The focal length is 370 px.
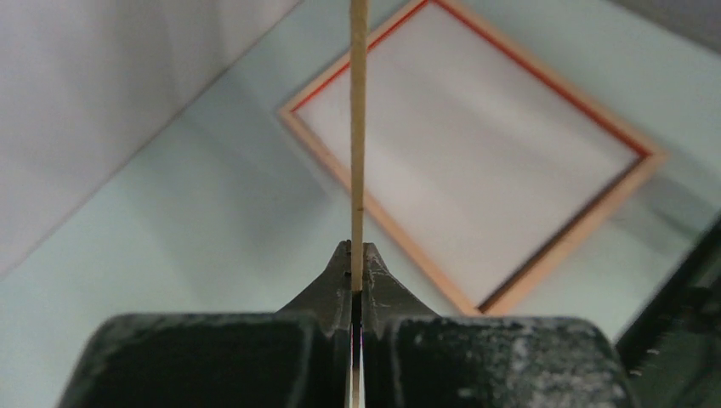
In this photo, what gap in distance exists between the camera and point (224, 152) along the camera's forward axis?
59.7 centimetres

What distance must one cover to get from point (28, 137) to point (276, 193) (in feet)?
1.080

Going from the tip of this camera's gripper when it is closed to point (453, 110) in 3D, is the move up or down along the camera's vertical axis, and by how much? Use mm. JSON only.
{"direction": "up", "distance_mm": 161}

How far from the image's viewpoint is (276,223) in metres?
0.546

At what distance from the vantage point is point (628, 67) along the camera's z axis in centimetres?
52.8

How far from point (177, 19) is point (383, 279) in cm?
57.4

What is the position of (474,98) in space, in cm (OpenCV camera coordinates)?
(16.7, -16.0, 55.1)

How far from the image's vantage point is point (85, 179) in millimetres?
579

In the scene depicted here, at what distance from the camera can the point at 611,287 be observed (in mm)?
451

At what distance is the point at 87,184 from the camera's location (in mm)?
587

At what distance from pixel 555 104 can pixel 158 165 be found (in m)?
0.633

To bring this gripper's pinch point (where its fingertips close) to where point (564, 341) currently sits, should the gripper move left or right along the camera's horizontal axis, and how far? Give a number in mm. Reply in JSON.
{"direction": "right", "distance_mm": 20}

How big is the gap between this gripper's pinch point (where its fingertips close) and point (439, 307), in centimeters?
36.0

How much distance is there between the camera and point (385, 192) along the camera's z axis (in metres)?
0.531

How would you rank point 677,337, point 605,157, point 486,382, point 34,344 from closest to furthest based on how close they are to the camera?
point 486,382 < point 677,337 < point 605,157 < point 34,344

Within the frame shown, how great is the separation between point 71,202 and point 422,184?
562mm

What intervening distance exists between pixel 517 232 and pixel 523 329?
0.489 meters

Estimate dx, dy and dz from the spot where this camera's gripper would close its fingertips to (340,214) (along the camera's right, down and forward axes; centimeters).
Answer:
(-3.1, -0.4, 38.5)

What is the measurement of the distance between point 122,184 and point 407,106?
0.489m

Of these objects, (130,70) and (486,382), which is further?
(130,70)

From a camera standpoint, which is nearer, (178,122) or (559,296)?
(559,296)

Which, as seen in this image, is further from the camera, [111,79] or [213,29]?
[213,29]

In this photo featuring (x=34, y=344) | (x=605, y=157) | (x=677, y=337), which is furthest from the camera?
(x=34, y=344)

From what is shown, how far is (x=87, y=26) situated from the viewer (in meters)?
0.446

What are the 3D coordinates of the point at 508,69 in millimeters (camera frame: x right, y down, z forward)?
(223, -207, 556)

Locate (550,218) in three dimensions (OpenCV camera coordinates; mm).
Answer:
(248, 19, 481)

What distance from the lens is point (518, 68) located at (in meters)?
0.554
